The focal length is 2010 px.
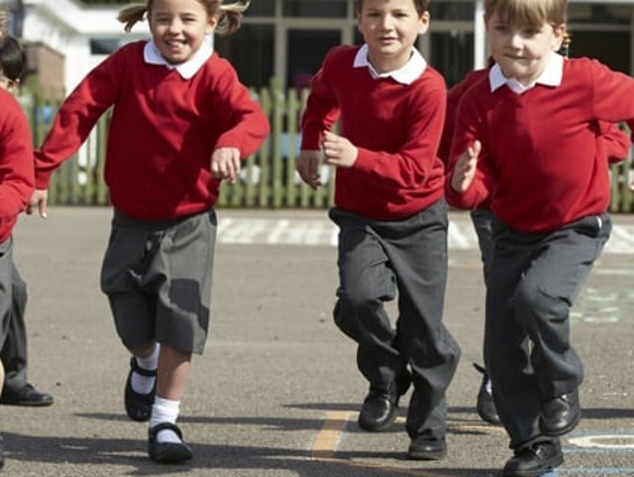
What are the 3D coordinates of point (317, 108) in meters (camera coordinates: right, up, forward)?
(0.00, 0.51, 7.84)

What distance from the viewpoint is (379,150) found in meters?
7.60

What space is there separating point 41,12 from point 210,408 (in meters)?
40.2

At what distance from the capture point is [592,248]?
23.9 feet

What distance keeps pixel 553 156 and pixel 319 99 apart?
3.63 feet

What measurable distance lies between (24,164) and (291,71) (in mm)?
26607

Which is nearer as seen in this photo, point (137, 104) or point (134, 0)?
point (137, 104)

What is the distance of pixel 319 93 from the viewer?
25.5ft

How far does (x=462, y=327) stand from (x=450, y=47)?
830 inches

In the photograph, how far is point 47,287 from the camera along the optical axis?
600 inches

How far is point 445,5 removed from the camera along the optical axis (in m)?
33.3

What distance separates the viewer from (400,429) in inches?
331

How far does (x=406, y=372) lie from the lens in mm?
7974

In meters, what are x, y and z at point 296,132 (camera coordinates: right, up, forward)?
(-0.28, 1.42, 26.95)

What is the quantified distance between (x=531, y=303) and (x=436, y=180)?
0.84 m

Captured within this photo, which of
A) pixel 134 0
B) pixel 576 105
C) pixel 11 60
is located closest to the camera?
pixel 576 105

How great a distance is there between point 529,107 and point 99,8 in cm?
5112

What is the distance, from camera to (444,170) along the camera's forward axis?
786cm

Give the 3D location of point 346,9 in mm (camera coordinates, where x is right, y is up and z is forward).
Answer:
(501, 3815, 33434)

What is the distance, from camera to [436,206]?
7786 millimetres

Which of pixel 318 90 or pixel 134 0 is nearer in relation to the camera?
pixel 318 90

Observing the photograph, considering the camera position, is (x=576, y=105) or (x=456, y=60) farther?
(x=456, y=60)

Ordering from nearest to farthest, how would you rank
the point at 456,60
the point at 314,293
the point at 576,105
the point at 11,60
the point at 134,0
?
1. the point at 576,105
2. the point at 11,60
3. the point at 314,293
4. the point at 456,60
5. the point at 134,0
